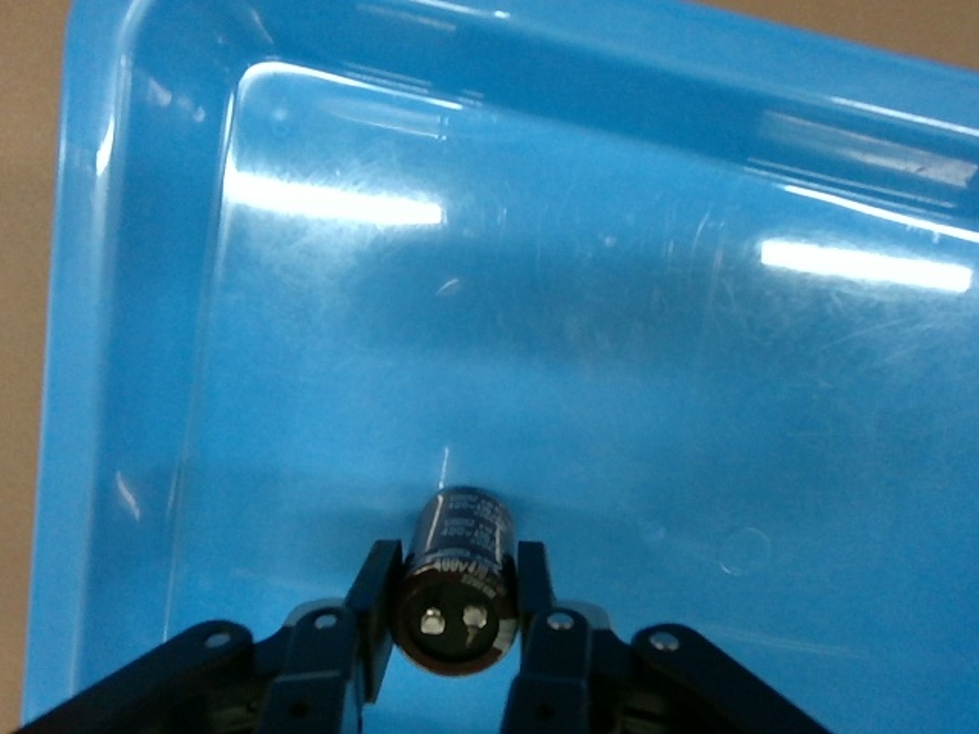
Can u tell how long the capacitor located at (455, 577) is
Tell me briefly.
Best guess, 0.051 m.
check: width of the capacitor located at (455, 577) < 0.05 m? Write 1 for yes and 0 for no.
1
